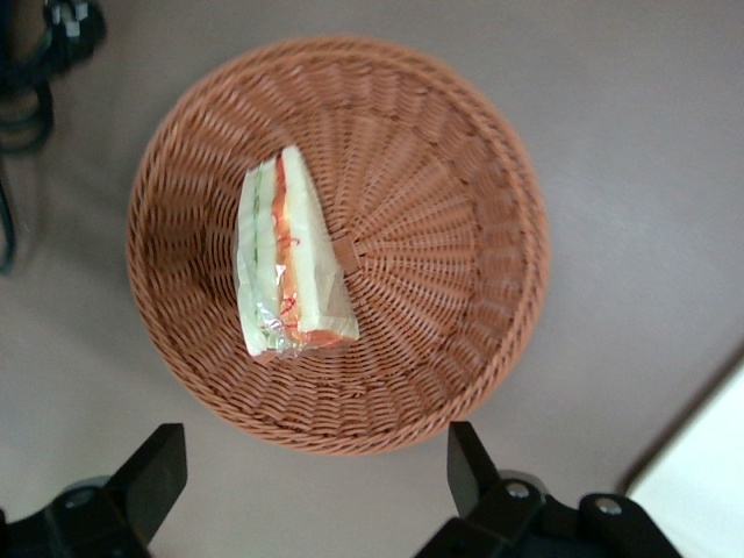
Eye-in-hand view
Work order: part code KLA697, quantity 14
Which is more close to camera, the sandwich seen at x=290, y=263 or the basket seen at x=448, y=233?
=> The sandwich.
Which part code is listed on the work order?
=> KLA697
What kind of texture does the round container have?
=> It has a woven, wicker-like texture with strands spreading out from the center.
Width of the basket seen at x=448, y=233 greater than 50 cm? Reply YES or NO.
=> NO.
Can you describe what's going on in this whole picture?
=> A round brown woven basket sits on a plain grey surface with a wrapped sandwich wedge inside it. Two black gripper fingers reach in from the bottom edge. Dark cables are visible at the upper left, and part of a white object shows at the lower right.
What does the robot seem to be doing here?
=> It seems to be either picking up a sandwich from a basket or placing one into it.
